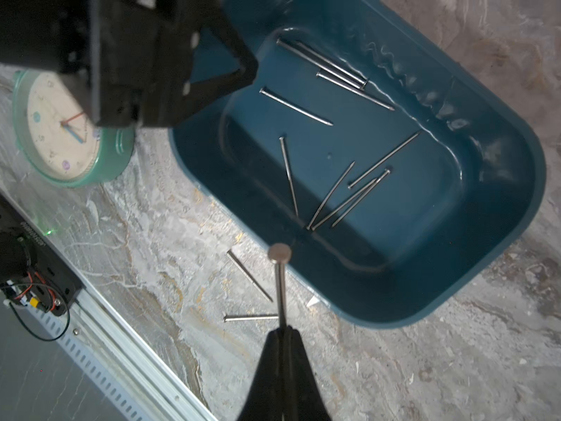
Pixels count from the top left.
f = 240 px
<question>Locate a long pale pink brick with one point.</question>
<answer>The camera can't see the long pale pink brick from here.</answer>
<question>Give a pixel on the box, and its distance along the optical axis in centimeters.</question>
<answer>(530, 203), 13.8 centimeters</answer>
